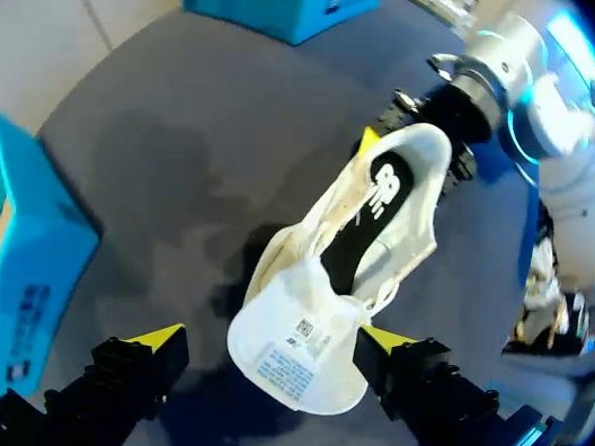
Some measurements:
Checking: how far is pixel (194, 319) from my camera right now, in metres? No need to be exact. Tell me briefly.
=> Looking through the camera, pixel (194, 319) is about 0.23 metres away.
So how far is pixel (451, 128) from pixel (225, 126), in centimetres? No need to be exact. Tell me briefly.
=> Pixel (225, 126) lies at a distance from pixel (451, 128) of about 27 centimetres.
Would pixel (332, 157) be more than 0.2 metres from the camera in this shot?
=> Yes
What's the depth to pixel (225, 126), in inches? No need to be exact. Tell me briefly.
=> The distance between the lens and pixel (225, 126) is 11 inches.
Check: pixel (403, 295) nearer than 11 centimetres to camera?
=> No
